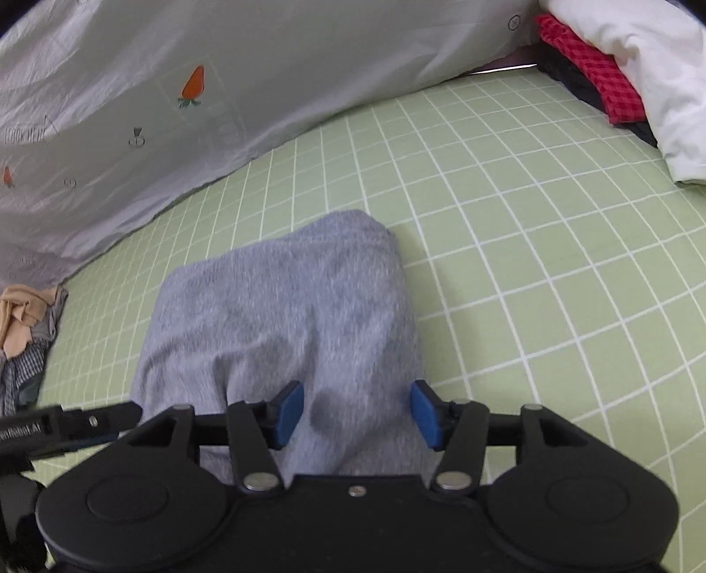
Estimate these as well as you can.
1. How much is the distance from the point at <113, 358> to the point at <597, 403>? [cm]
43.5 centimetres
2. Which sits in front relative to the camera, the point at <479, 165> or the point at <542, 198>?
The point at <542, 198>
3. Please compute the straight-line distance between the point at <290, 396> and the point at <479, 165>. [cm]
24.0 centimetres
